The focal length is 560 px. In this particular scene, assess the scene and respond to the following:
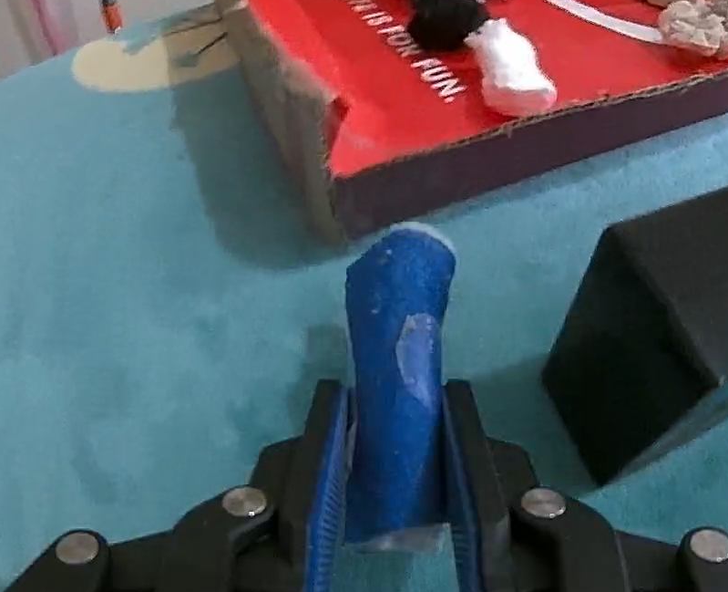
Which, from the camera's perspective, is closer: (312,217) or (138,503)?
(138,503)

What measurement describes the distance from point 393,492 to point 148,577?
5.4 centimetres

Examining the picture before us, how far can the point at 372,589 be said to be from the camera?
0.129 metres

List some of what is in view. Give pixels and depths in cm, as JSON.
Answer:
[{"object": "cardboard box", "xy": [298, 78], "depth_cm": 14.9}, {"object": "black block", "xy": [691, 326], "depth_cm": 9.1}, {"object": "white roll", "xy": [513, 71], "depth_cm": 21.2}, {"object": "beige scrunchie", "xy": [708, 19], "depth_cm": 23.7}, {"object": "blue sponge", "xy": [402, 353], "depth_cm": 12.0}, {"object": "black pompom", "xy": [444, 12], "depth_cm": 24.1}]

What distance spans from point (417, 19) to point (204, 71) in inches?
4.64

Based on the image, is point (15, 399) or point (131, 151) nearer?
point (15, 399)

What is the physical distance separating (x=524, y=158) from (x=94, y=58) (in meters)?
0.279

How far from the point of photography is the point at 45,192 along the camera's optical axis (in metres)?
0.230

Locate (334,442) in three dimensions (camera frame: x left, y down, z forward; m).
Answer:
(0.005, 0.027, 0.101)

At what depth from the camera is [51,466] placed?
0.499 ft

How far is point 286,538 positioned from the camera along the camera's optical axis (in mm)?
78

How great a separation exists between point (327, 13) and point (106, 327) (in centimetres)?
22.1

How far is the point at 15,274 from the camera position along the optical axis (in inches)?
7.93

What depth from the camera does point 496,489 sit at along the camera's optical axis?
85mm

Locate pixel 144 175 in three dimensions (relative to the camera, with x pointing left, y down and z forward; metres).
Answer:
(0.097, -0.051, 0.229)

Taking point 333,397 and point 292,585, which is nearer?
point 292,585

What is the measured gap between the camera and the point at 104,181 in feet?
0.752

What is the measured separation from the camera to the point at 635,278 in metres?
0.100
